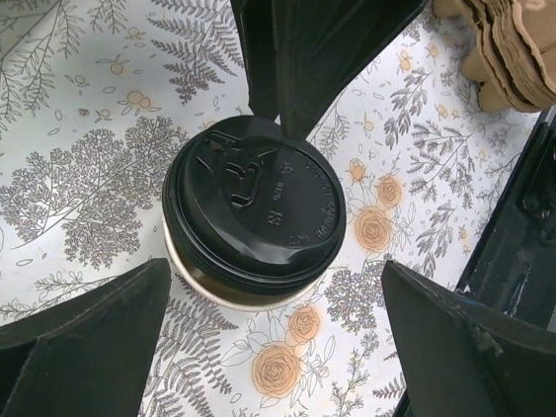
For pixel (2, 132) versus pixel (413, 129), the deeper object is pixel (413, 129).
In camera coordinates, pixel (161, 340) has a depth of 26 cm.
Pixel (411, 138) sits 38 cm from the camera.
In camera coordinates, pixel (199, 305) has a depth of 28 cm.
